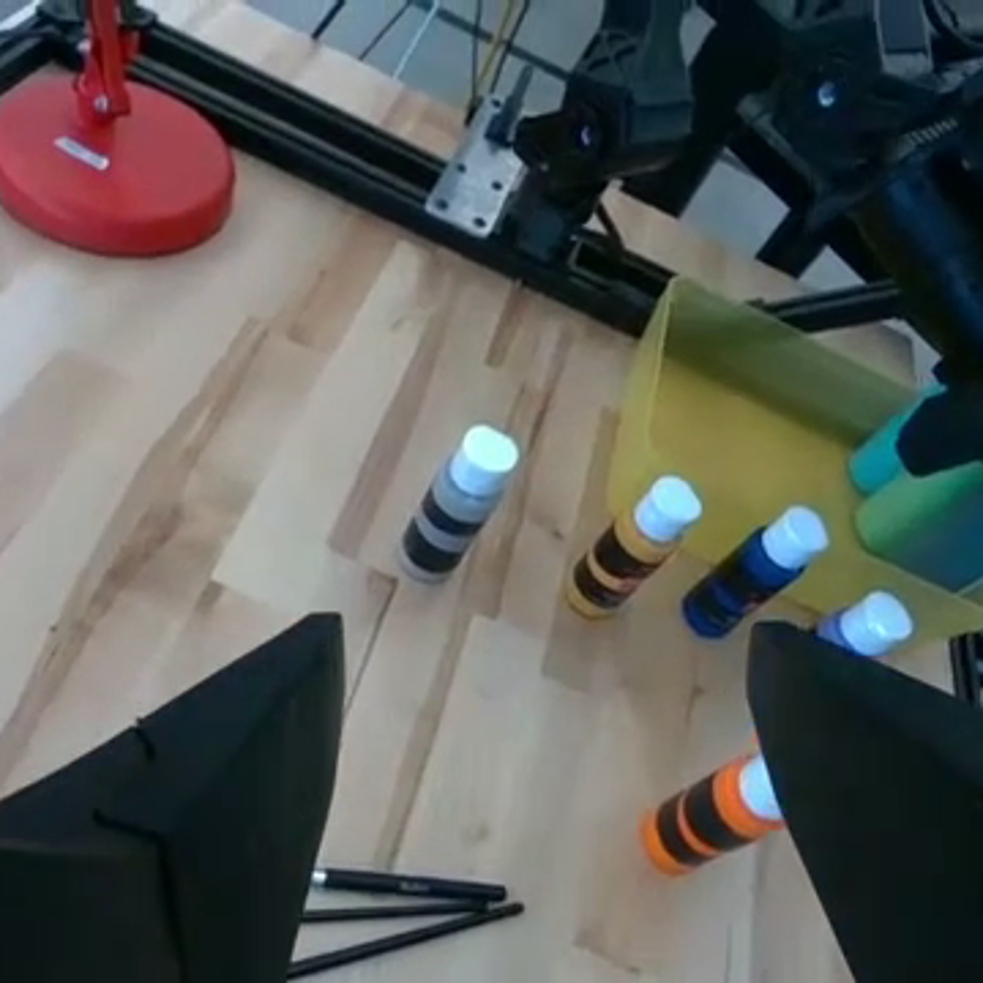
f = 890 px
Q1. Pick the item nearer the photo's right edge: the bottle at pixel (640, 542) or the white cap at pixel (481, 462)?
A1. the bottle

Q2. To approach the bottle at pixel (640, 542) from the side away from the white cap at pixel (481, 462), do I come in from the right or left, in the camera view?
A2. right

